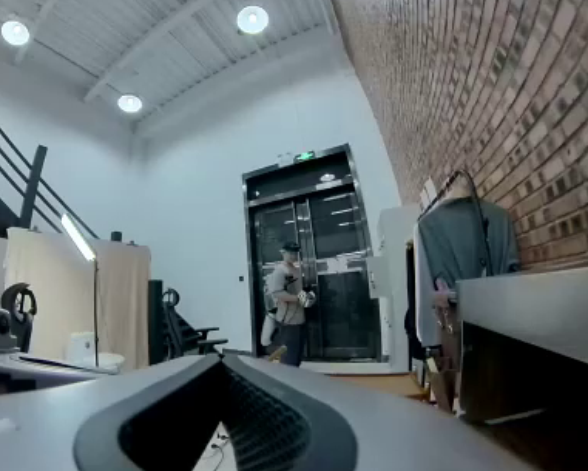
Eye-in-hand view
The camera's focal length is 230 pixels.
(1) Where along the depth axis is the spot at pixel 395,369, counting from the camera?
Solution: 2.21 meters
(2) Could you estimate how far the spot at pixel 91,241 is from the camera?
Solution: 2.17 meters
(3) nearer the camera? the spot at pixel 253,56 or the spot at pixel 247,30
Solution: The spot at pixel 247,30
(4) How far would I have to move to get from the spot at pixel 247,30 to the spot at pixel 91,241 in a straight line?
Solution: 4.15 meters
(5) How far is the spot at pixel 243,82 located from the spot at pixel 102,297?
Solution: 4.95 meters
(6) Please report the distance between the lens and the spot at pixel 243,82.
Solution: 4.52 meters
